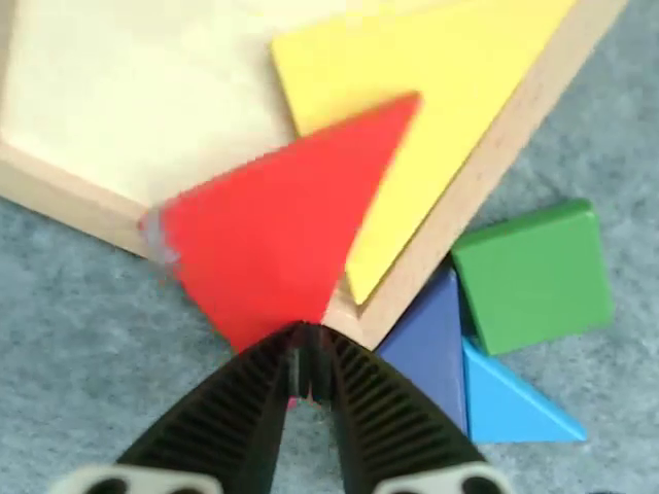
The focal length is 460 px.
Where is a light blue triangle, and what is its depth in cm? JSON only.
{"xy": [505, 400], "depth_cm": 13.2}
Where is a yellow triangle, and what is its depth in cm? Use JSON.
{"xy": [431, 113], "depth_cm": 9.7}
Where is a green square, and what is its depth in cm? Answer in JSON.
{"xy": [530, 273], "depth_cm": 11.5}
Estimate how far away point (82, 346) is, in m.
0.138
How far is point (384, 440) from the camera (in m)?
0.085
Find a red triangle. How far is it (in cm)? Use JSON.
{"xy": [279, 248], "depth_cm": 11.1}
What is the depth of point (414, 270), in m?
0.116
